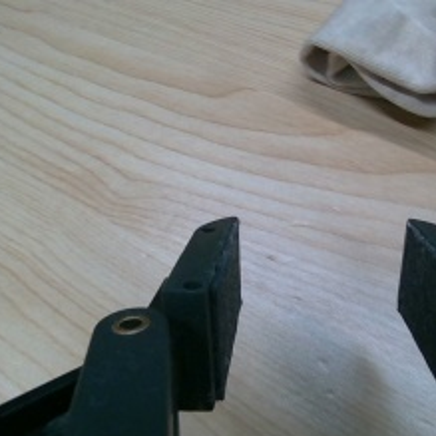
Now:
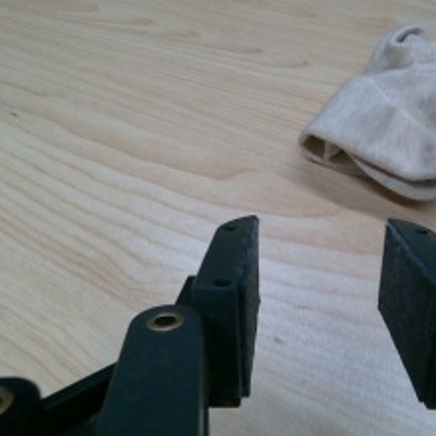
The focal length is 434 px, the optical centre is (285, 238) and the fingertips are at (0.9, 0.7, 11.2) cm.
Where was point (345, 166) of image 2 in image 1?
[350, 84]
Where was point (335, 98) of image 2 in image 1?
[341, 8]
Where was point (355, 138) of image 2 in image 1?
[362, 47]
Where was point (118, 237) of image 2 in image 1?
[103, 153]
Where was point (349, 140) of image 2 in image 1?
[355, 49]
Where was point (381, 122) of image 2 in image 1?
[391, 30]
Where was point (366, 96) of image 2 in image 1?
[375, 5]
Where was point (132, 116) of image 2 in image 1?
[122, 34]
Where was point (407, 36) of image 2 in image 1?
out of view
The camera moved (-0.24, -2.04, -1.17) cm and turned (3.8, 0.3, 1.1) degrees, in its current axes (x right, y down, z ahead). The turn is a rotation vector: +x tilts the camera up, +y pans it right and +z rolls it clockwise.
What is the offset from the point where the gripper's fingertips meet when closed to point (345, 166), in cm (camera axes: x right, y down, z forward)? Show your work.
In image 1: (350, 84)
Lens distortion: small
Without the rotation = (350, 84) rotated by (-3.8, -0.3, -1.1) degrees = (344, 115)
Parallax in y = 115 - 166 = -51 px
Pixels from centre = 115 - 238 = -123 px
Depth = (focal length * move down - pixels from centre * move ahead) / parallax = (434 * (-2.04) - (-123) * (-1.17)) / (-51) = (-885.36 - 143.91) / (-51) = -1029.27 / (-51) = 20.2 cm
Right of the camera = (x - centre x) * depth / focal length = (345 - 285) * 20.2 / 434 = 2.8 cm
Down from the camera = (y - centre y) * depth / focal length = (166 - 238) * 20.2 / 434 = -3.4 cm
Offset = (right, down, depth) - fingertips = (2.8, -3.4, 20.2) - (0.9, 0.7, 11.2) = (1.9, -4.1, 9.0) cm
Is that point where the fingertips would close? no
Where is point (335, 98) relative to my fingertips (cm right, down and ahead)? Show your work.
In image 1: (341, 8)
Lens distortion: small
Without the rotation = (341, 8) rotated by (-3.8, -0.3, -1.1) degrees = (333, 43)
Parallax in y = 43 - 98 = -55 px
Pixels from centre = 43 - 238 = -195 px
Depth = (focal length * move down - pixels from centre * move ahead) / parallax = (434 * (-2.04) - (-195) * (-1.17)) / (-55) = (-885.36 - 228.15) / (-55) = -1113.51 / (-55) = 20.2 cm
Right of the camera = (x - centre x) * depth / focal length = (335 - 285) * 20.2 / 434 = 2.3 cm
Down from the camera = (y - centre y) * depth / focal length = (98 - 238) * 20.2 / 434 = -6.5 cm
Offset = (right, down, depth) - fingertips = (2.3, -6.5, 20.2) - (0.9, 0.7, 11.2) = (1.4, -7.2, 9.0) cm
Is that point where the fingertips would close? no
